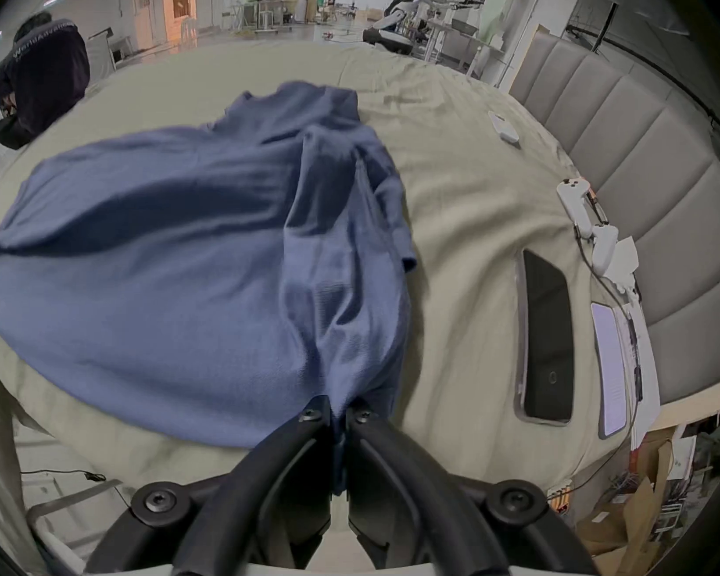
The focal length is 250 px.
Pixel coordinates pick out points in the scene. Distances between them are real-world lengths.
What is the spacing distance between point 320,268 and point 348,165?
3.98 inches

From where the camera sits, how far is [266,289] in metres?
0.155

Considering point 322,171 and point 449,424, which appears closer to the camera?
point 449,424

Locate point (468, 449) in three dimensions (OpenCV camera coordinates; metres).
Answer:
(0.074, 0.106, 0.133)

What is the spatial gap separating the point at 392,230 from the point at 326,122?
154 millimetres

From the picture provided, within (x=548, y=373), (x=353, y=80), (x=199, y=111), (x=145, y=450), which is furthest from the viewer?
(x=353, y=80)

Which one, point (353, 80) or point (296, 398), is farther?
point (353, 80)

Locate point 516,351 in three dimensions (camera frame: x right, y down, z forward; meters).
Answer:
(0.128, 0.050, 0.174)

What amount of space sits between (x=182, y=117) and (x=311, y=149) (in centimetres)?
25.4

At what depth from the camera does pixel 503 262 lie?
0.213 meters

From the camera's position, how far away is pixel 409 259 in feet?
0.590

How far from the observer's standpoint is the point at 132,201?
0.142 metres

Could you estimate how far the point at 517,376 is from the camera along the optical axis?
0.538 feet

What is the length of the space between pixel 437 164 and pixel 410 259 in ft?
0.530

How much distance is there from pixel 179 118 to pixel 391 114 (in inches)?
12.17

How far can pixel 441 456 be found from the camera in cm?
12.9

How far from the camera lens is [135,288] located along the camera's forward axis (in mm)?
135

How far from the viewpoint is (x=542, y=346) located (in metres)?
0.176

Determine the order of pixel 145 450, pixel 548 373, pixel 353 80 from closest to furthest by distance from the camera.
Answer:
pixel 145 450 → pixel 548 373 → pixel 353 80

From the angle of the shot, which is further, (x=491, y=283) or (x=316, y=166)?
(x=491, y=283)

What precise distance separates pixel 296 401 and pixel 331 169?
0.553 ft

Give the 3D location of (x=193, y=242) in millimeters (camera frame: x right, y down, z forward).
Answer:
(-126, -36, 160)

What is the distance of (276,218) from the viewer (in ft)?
0.589
